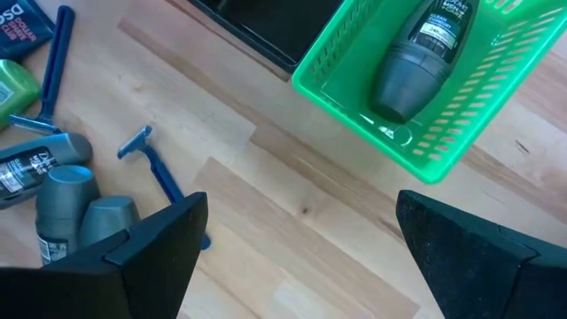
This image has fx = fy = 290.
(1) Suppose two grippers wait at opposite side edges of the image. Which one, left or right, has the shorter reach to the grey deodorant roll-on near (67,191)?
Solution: left
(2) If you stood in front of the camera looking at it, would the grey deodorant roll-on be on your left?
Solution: no
